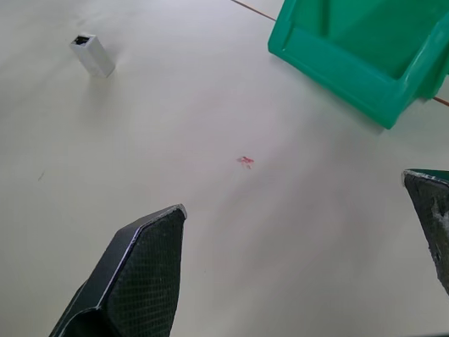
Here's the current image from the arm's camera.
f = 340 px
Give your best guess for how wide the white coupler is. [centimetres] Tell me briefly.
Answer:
2.6cm, roughly.
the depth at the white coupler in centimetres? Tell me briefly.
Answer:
Maybe 29.4cm.
